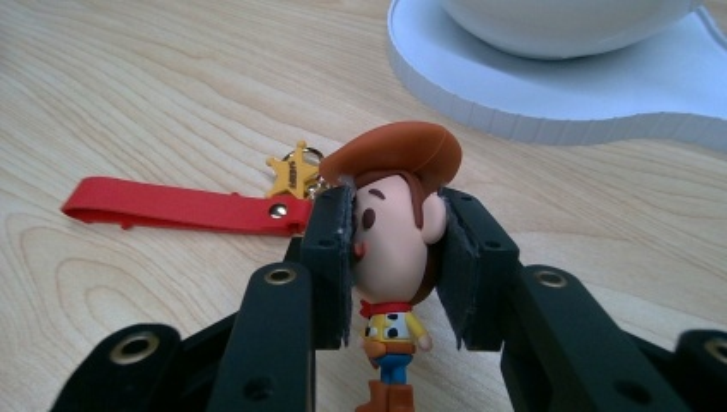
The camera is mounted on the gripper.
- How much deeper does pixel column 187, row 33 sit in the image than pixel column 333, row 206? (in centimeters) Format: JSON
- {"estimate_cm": 15.6}
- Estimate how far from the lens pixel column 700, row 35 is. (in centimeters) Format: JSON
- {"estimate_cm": 18.8}
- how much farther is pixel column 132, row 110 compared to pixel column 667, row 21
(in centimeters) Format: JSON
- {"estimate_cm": 6.0}
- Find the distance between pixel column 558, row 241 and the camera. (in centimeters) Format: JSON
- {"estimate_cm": 14.3}
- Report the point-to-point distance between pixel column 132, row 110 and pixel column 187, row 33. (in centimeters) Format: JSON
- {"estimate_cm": 7.5}
